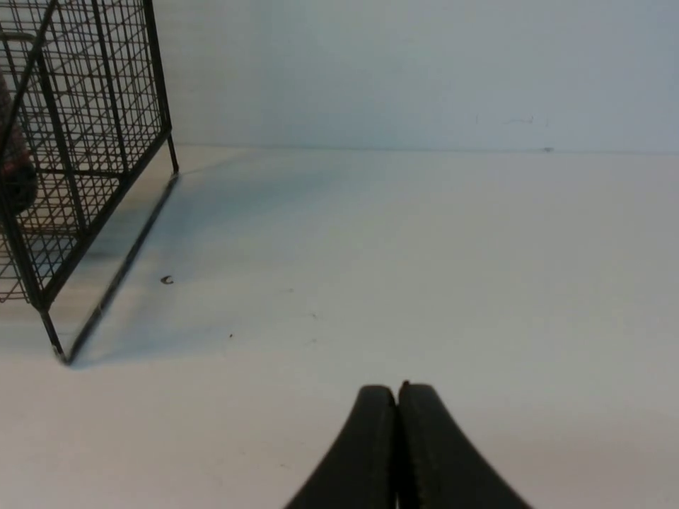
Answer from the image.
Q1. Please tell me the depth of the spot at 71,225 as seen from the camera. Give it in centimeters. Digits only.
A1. 42.6

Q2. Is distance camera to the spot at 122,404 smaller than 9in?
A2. no

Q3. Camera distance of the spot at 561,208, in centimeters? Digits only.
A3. 51.1

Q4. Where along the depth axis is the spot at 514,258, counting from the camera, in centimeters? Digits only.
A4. 44.8

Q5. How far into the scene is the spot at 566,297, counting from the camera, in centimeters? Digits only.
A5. 40.7

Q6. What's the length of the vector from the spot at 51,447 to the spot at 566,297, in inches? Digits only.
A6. 12.0

